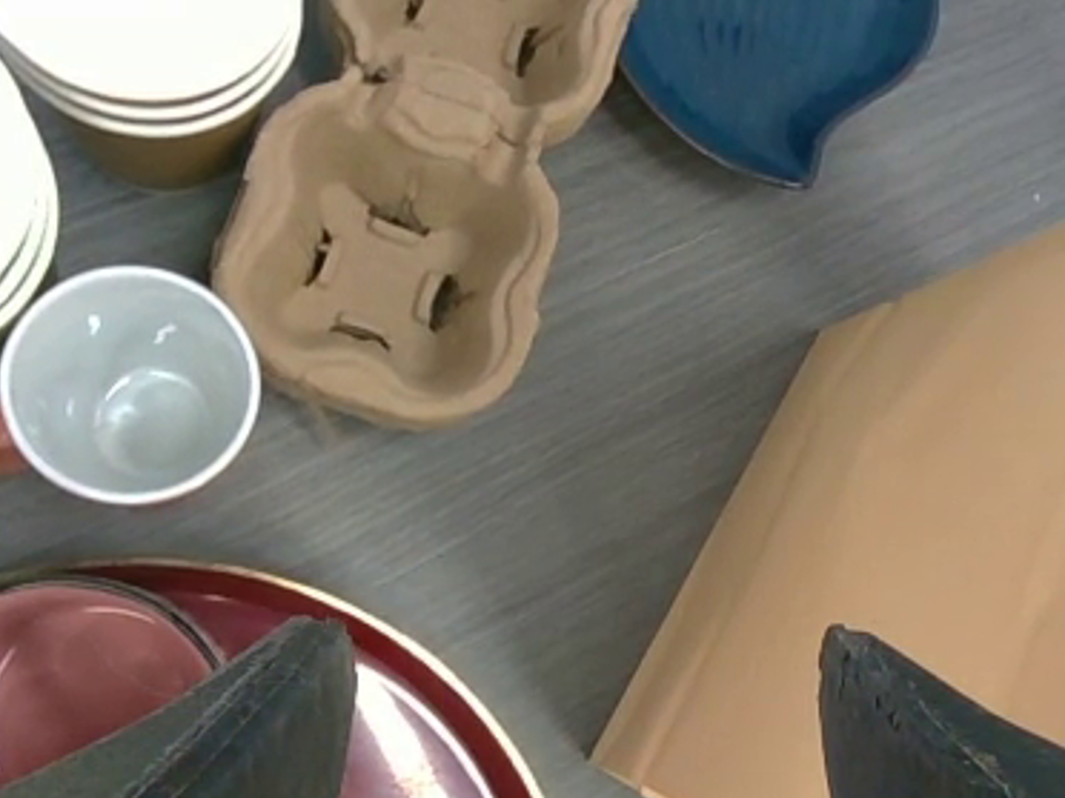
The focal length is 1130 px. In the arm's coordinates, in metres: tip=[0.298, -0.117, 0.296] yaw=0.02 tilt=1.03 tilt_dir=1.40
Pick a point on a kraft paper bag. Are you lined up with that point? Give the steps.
Kraft paper bag: pixel (1020, 470)
Going straight down, the gripper lands at: (356, 645)
Error right in the picture: about 0.143 m
Error up in the picture: about 0.043 m
Picture right, in the arm's axes = (cos(yaw), sin(yaw)) = (cos(0.02), sin(0.02)) = (1.000, 0.020)
Picture up, in the arm's axes = (-sin(yaw), cos(yaw)) = (-0.020, 1.000)
Move = error right * picture right + error up * picture up = 0.143 * (1.000, 0.020) + 0.043 * (-0.020, 1.000) = (0.142, 0.046) m
New position = tip + move = (0.298, -0.117) + (0.142, 0.046) = (0.440, -0.071) m
Distance to move = sqrt(0.142^2 + 0.046^2) = 0.149 m
Lined up (within 0.02 m)? 0.149 >= 0.02, so no
